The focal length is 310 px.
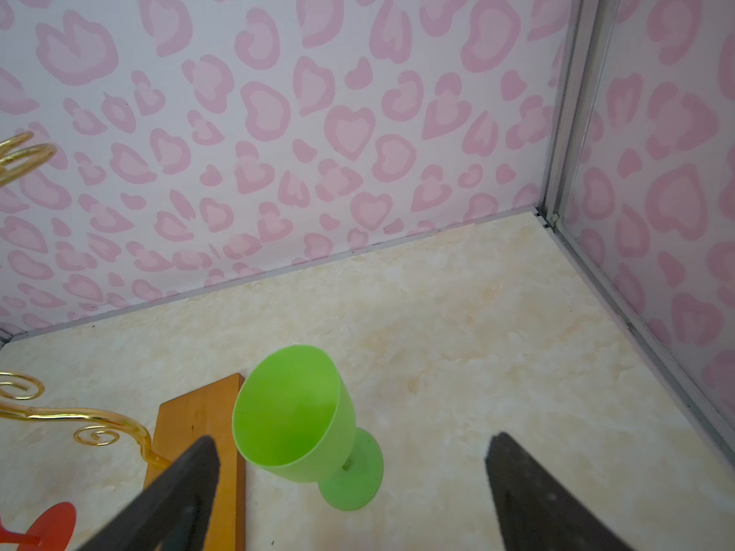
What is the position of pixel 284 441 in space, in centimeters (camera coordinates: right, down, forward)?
(-7.1, 13.2, 25.7)

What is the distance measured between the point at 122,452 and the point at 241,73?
0.505m

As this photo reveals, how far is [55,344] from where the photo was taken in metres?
0.593

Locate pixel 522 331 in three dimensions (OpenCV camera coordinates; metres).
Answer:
(0.189, 0.065, 0.393)

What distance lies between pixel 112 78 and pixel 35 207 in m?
0.280

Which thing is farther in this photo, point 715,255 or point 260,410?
point 715,255

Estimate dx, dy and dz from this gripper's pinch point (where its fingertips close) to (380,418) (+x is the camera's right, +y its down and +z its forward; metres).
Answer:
(0.021, 0.105, 0.265)

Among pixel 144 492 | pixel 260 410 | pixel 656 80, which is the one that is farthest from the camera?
pixel 656 80

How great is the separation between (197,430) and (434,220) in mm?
472

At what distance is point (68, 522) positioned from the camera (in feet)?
1.167

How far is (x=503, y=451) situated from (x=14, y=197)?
0.739 metres

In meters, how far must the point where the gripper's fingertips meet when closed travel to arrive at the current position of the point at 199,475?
0.042

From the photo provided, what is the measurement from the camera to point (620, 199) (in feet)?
1.368

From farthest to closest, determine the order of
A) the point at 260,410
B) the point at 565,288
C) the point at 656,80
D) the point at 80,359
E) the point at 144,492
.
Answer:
the point at 80,359 → the point at 565,288 → the point at 656,80 → the point at 260,410 → the point at 144,492

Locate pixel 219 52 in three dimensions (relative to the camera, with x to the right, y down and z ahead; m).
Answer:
(-0.186, -0.261, 0.376)

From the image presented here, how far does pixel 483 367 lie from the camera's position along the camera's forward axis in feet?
1.226

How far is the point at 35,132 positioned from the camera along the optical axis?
1.351 ft

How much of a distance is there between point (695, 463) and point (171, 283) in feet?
2.534

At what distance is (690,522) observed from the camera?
258 millimetres

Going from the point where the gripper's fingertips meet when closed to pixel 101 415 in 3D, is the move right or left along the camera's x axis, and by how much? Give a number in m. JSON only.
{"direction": "left", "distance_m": 0.215}

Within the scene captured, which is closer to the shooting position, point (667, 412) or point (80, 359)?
point (667, 412)

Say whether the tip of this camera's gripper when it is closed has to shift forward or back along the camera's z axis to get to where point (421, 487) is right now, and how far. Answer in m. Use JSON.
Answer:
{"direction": "forward", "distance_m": 0.215}

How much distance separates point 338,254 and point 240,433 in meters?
0.402

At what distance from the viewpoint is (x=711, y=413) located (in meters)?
0.339

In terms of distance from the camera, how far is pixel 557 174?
0.499 metres

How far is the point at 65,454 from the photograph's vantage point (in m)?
0.421

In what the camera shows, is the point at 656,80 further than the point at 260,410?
Yes
